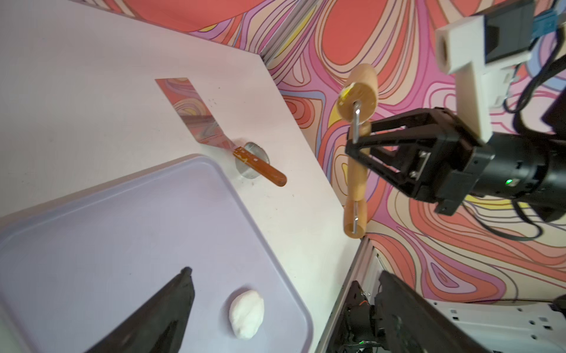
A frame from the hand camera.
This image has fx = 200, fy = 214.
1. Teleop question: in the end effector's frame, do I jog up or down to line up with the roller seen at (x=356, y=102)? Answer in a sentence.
For pointing at the roller seen at (x=356, y=102), the required vertical shift in the gripper's own frame is up.
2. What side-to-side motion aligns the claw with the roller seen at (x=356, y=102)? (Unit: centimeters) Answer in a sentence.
I need to move sideways to line up with the roller seen at (x=356, y=102), and the move is 5.7 cm right.
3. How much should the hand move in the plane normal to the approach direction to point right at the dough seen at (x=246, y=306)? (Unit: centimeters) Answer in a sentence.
The in-plane displacement from the gripper axis to the dough seen at (x=246, y=306) amounts to 5.4 cm left and 20.9 cm down.
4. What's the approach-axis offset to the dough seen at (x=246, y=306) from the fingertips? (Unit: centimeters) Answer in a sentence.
Moving straight along its axis, the tool tip reaches the level of the dough seen at (x=246, y=306) after 11.6 cm.
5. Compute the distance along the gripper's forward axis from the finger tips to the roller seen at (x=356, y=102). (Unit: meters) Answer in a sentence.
Along the gripper's pointing direction, the roller seen at (x=356, y=102) lies ahead of the fingertips by 0.098 m.
